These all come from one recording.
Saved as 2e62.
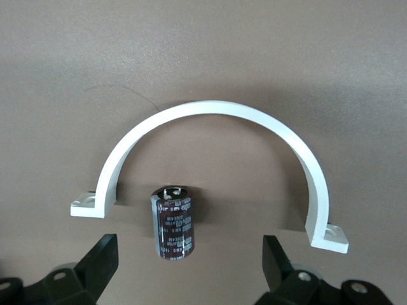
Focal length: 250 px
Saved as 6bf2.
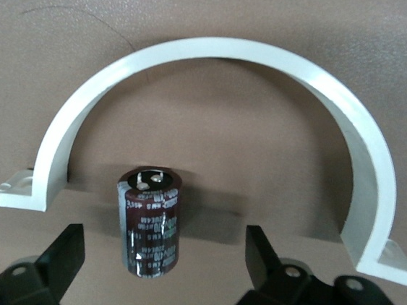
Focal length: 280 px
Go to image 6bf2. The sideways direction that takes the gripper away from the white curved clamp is left.
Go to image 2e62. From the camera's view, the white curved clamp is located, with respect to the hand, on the right.
